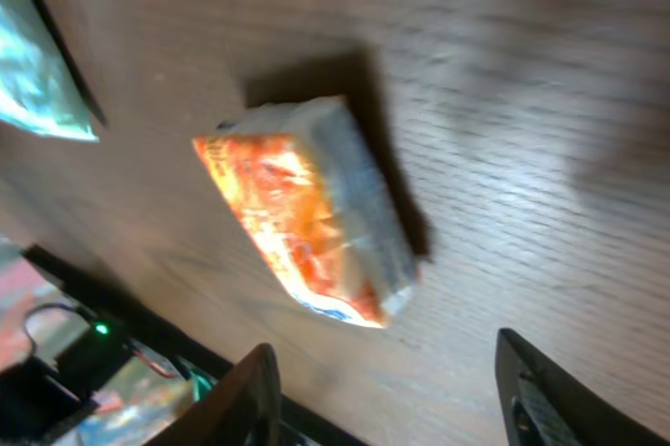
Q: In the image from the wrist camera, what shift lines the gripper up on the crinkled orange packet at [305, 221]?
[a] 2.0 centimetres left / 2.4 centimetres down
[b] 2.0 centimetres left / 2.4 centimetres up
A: b
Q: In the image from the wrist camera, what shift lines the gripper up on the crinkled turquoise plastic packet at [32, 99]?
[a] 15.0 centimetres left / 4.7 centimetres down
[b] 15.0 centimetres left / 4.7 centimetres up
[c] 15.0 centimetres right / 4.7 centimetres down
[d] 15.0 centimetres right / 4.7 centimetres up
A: b
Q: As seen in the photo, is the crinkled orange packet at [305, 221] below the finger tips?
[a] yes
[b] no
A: b
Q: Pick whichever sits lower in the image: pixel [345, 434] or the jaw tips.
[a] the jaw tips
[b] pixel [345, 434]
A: b
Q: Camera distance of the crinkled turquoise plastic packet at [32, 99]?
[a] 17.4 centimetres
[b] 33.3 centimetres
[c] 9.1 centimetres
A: a
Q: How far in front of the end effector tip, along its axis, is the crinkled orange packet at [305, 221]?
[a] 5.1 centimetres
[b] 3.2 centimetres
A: b
